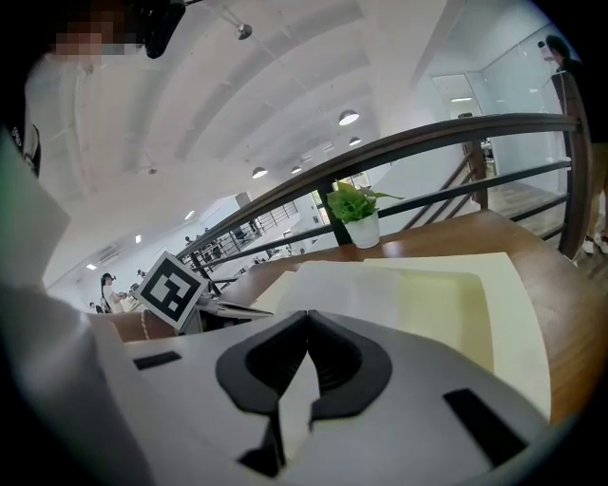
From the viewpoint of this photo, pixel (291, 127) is 3.93 m away.
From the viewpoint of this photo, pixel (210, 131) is 2.79 m away.
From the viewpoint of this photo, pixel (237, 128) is 3.17 m away.
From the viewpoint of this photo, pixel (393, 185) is 1.69 m away.
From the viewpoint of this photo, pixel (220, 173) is 4.35 m away.
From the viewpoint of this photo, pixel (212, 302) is 0.17 m away.
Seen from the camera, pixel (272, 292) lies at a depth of 0.40 m.
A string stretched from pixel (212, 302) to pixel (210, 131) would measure 4.63 m.
